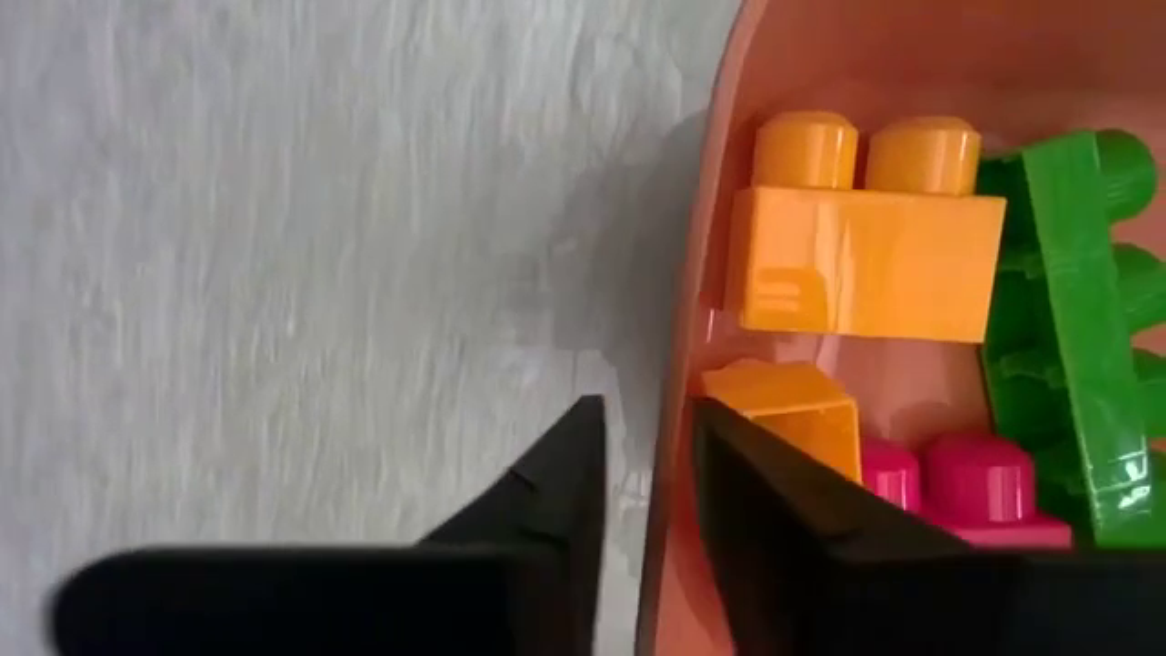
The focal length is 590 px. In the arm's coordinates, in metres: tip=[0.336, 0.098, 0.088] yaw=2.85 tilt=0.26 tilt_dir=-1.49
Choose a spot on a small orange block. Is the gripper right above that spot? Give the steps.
Small orange block: at (787, 398)
Going straight down, the gripper lands at: (642, 354)
Offset right in the picture ~ 0.035 m
Offset up in the picture ~ -0.003 m
Picture right, in the arm's axes = (cos(yaw), sin(yaw)) = (cos(2.85), sin(2.85)) = (-0.958, 0.287)
Picture up, in the arm's axes = (-sin(yaw), cos(yaw)) = (-0.287, -0.958)
Move = offset right * picture right + offset up * picture up = 0.035 * (-0.958, 0.287) + (-0.003) * (-0.287, -0.958) = (-0.033, 0.013) m
New position = tip + move = (0.336, 0.098) + (-0.033, 0.013) = (0.303, 0.111) m
Length of the move = sqrt((-0.033)**2 + 0.013**2) = 0.035 m
Lined up (within 0.02 m)? 0.035 >= 0.02, so no
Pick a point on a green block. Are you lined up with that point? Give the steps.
Green block: at (1079, 292)
Going straight down, the gripper lands at: (642, 354)
Offset right in the picture ~ 0.115 m
Offset up in the picture ~ 0.023 m
Picture right, in the arm's axes = (cos(yaw), sin(yaw)) = (cos(2.85), sin(2.85)) = (-0.958, 0.287)
Picture up, in the arm's axes = (-sin(yaw), cos(yaw)) = (-0.287, -0.958)
Move = offset right * picture right + offset up * picture up = 0.115 * (-0.958, 0.287) + 0.023 * (-0.287, -0.958) = (-0.117, 0.011) m
New position = tip + move = (0.336, 0.098) + (-0.117, 0.011) = (0.219, 0.109) m
Length of the move = sqrt((-0.117)**2 + 0.011**2) = 0.118 m
Lined up (within 0.02 m)? 0.118 >= 0.02, so no
